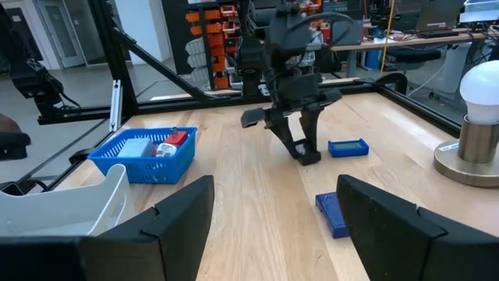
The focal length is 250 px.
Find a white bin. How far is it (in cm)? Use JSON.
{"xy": [82, 211], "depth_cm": 32.9}
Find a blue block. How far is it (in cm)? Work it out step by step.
Location: (326, 200)
Edges: (324, 193), (338, 237)
Apparent size = √((338 − 324)² + (237 − 193)²) = 46 px
Physical size ≈ 5.8 cm
Depth = focal length × physical size ÷ apparent size = 250 × 5.8 ÷ 46 = 31.5 cm
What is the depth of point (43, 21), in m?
4.572
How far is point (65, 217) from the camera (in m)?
0.329
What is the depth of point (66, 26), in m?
4.824
